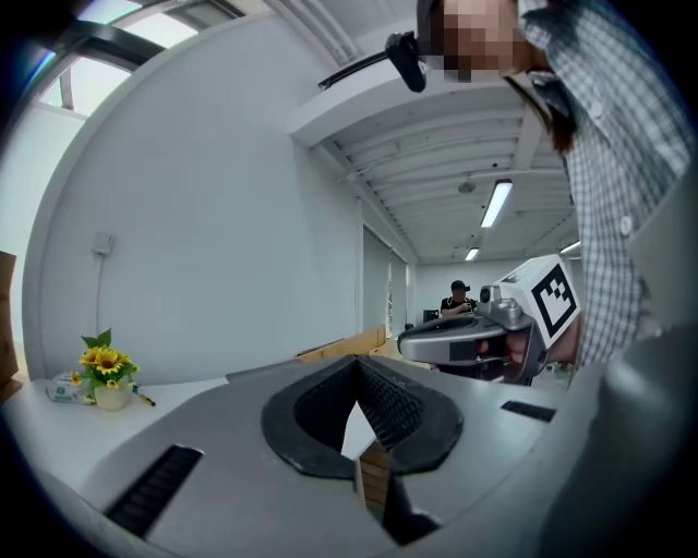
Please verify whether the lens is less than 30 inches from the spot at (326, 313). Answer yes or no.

No

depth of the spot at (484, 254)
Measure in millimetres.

Roughly 3674 millimetres from the viewpoint.

